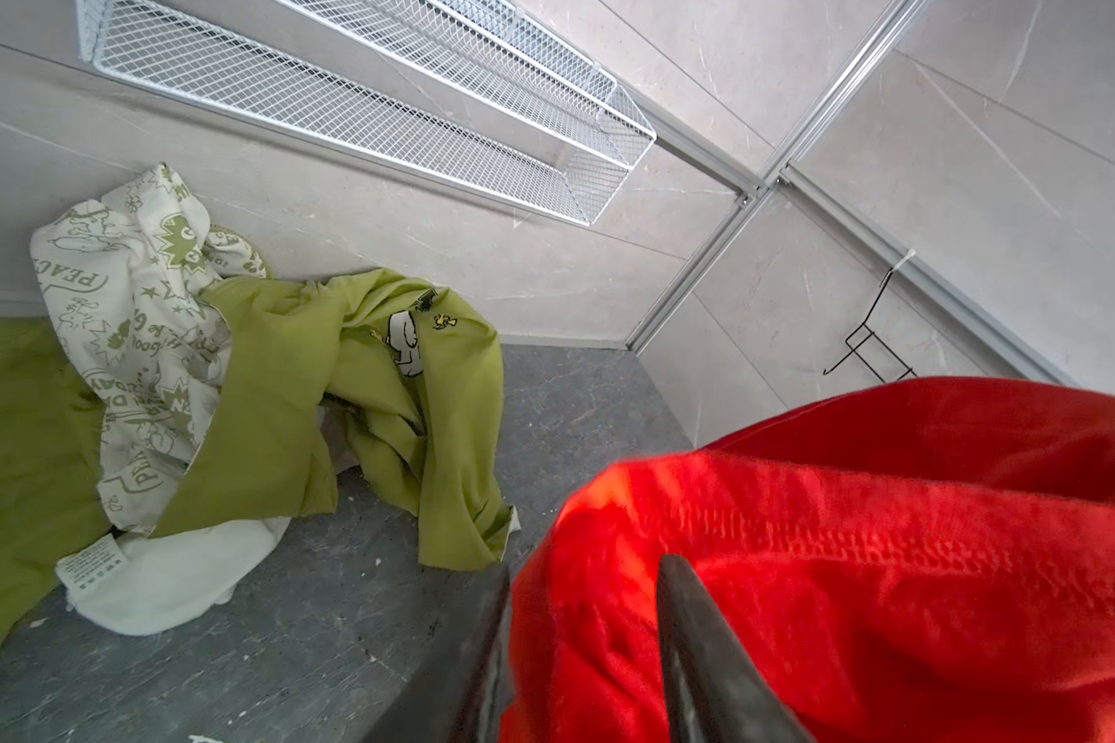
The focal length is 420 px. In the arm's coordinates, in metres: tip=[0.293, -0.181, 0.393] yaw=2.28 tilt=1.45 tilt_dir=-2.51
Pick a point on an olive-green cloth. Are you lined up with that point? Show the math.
Olive-green cloth: at (269, 405)
Spot straight below the gripper: below the picture
Error right in the picture ≈ -0.149 m
Error up in the picture ≈ 0.210 m
Picture right, in the arm's axes = (cos(yaw), sin(yaw)) = (cos(2.28), sin(2.28)) = (-0.651, 0.759)
Picture up, in the arm's axes = (-sin(yaw), cos(yaw)) = (-0.759, -0.651)
Move = error right × picture right + error up × picture up = -0.149 × (-0.651, 0.759) + 0.210 × (-0.759, -0.651) = (-0.062, -0.250) m
Goal = tip + move = (0.293, -0.181) + (-0.062, -0.250) = (0.231, -0.431) m
Distance to move = √((-0.062)² + (-0.250)²) = 0.258 m
Lined up (within 0.02 m)? 0.258 ≥ 0.02, so no
